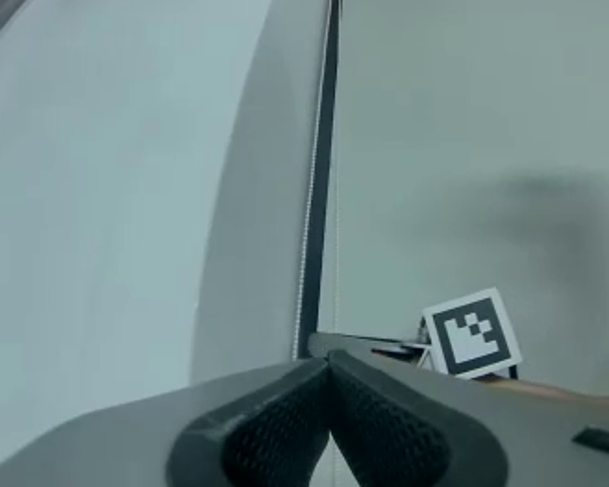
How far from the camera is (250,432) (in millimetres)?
65

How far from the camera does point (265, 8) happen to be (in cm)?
23.4

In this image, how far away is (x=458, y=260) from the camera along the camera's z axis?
321 millimetres

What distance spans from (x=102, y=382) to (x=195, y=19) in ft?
1.23

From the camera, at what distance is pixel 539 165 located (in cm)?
31.3

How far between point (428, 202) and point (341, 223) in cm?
12.1

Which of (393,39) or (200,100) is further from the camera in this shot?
(393,39)

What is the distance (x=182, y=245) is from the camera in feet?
0.60

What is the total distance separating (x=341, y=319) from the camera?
0.35 meters

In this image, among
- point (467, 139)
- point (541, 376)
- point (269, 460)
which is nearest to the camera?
point (269, 460)

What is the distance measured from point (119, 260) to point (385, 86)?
0.44m

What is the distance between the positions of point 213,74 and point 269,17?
0.10 metres

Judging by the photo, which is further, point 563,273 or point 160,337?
point 563,273

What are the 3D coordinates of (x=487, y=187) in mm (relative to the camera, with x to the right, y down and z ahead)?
(249, -73, 329)

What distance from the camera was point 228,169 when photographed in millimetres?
201

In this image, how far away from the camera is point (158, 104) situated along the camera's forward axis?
228 millimetres

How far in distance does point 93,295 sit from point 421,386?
0.23m

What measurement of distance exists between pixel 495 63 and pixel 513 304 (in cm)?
40.6

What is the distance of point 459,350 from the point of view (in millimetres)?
204

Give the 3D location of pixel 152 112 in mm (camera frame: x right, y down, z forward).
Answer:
(-143, -120, 227)

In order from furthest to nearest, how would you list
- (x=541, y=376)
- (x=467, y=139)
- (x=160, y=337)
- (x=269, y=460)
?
(x=467, y=139)
(x=541, y=376)
(x=160, y=337)
(x=269, y=460)

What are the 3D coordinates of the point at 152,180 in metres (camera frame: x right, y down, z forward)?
(-0.120, -0.048, 0.203)
